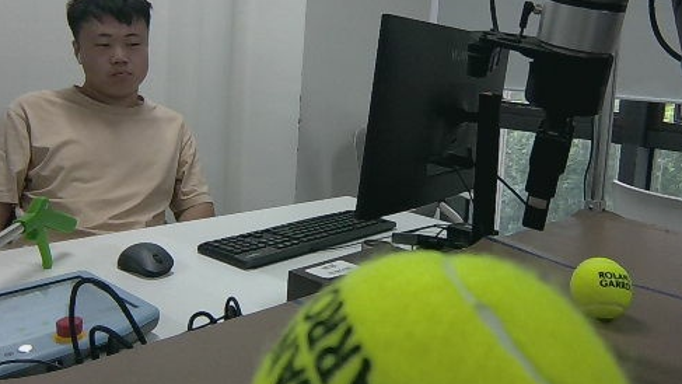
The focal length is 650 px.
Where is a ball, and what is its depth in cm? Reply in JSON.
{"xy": [429, 352], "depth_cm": 9.2}
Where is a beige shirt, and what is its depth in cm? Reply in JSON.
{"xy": [108, 166], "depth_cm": 158.7}
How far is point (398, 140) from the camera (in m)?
1.024
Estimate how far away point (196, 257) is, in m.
1.175
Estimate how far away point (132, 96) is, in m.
1.700
